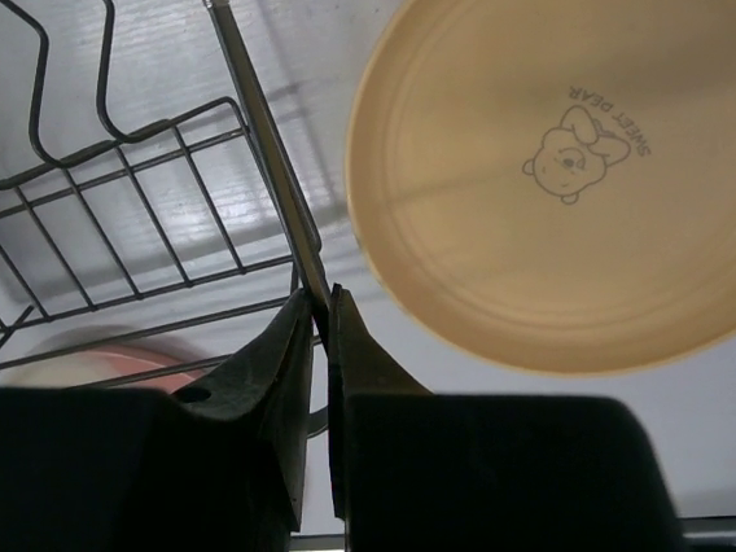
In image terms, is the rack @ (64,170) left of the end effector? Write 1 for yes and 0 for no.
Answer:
1
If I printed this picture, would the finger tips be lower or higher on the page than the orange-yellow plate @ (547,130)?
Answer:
The finger tips are lower in the picture.
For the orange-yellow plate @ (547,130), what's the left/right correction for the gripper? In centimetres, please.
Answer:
9.2 cm right, roughly.
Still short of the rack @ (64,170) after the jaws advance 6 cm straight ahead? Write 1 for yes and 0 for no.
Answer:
1
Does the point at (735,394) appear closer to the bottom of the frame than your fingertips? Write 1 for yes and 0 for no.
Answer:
1.
